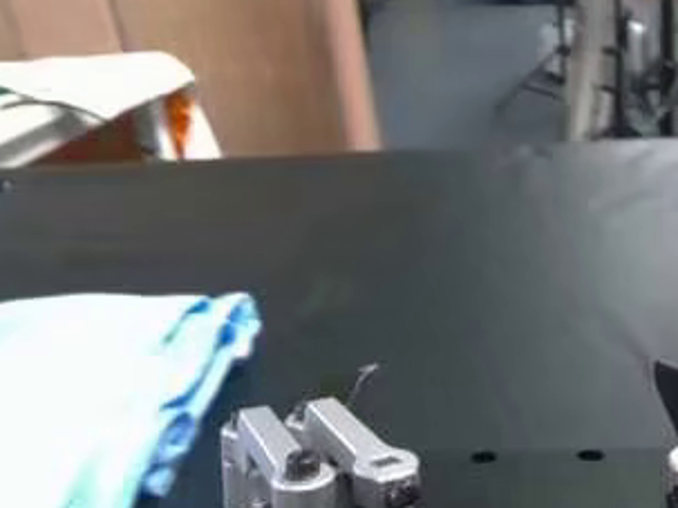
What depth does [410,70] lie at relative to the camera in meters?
4.36

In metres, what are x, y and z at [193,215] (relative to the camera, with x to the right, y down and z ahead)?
(-0.110, -0.031, 0.609)

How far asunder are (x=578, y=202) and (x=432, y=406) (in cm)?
22.7

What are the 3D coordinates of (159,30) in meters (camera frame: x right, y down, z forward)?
(-0.444, -0.571, 1.962)

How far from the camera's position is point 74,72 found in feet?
3.98

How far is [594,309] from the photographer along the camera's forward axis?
0.39 m

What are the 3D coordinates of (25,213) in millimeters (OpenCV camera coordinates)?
(-257, -36, 678)

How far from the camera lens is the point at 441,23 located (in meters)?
5.44

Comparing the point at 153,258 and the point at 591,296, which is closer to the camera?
the point at 591,296

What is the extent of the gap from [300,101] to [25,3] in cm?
79.8

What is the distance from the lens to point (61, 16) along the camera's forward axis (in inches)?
82.22

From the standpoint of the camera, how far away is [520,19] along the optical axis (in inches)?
204.89

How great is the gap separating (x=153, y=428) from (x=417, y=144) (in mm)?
2969

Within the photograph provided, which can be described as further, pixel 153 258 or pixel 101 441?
pixel 153 258

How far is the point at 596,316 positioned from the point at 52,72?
1043 millimetres

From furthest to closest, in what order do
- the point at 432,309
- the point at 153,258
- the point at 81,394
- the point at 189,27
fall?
the point at 189,27 > the point at 153,258 > the point at 432,309 > the point at 81,394

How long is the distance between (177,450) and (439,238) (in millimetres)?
224

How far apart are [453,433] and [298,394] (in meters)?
0.08

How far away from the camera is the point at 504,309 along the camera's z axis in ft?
1.32

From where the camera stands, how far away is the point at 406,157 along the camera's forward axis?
0.65m

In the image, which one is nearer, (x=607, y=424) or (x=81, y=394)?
(x=607, y=424)

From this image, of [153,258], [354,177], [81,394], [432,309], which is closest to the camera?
[81,394]

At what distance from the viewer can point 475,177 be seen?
57.9 centimetres
